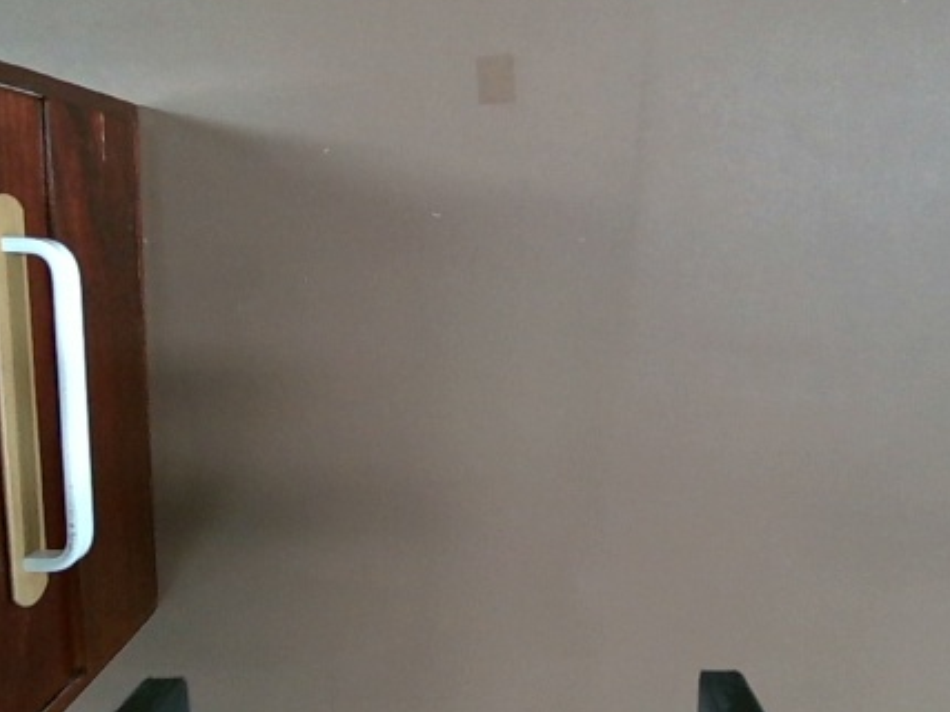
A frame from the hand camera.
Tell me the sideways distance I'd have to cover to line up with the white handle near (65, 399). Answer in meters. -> Close to 0.206 meters left.
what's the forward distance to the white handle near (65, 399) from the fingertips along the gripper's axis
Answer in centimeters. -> Around 27.2 centimeters forward.
